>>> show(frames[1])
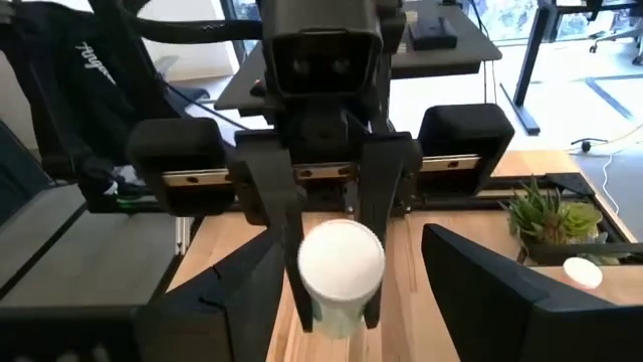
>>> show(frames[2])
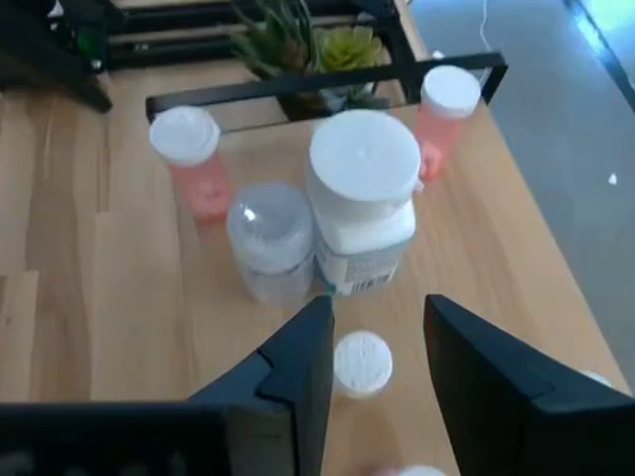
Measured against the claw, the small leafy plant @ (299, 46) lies left.
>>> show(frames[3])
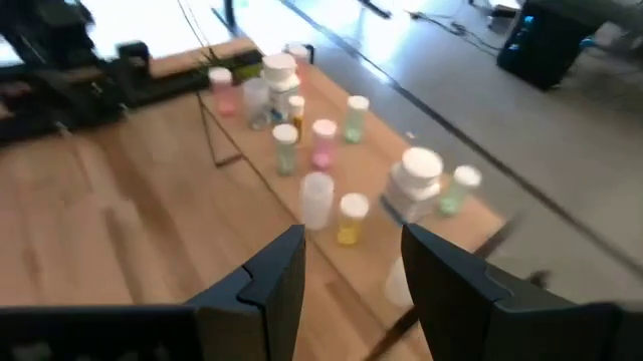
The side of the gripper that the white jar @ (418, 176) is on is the right.
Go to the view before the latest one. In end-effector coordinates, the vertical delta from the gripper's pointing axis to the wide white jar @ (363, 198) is 2 cm up.
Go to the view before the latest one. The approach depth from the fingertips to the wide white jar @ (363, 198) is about 4 cm.
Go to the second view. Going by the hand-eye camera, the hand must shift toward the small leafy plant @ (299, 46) up.
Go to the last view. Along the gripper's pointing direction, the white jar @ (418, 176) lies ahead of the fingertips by 19 cm.
